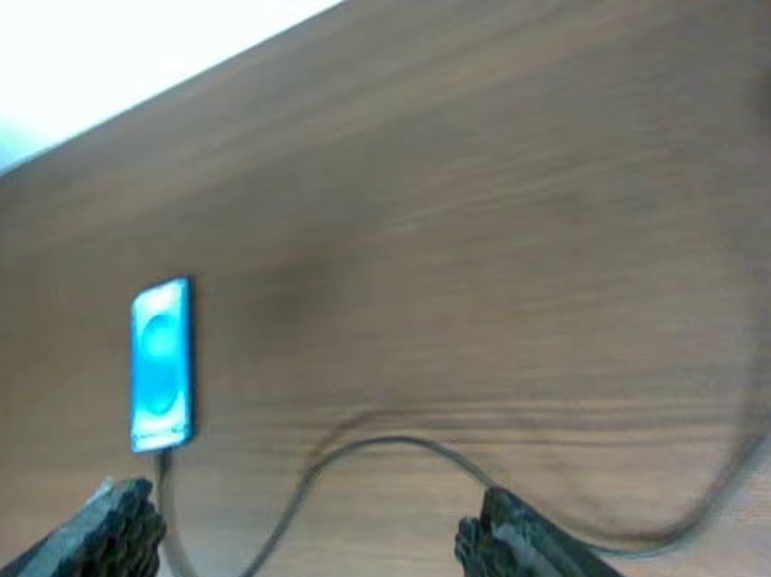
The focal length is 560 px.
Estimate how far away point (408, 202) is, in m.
0.445
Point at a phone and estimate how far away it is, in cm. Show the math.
Location: (160, 305)
Endpoints: (161, 283), (161, 447)
Apparent size = 447 − 283 = 164 px
Real size ≈ 16.0 cm
Depth = focal length × real size ÷ apparent size = 560 × 16.0 ÷ 164 = 54.6 cm
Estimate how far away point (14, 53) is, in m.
0.589
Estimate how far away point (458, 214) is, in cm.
42.0
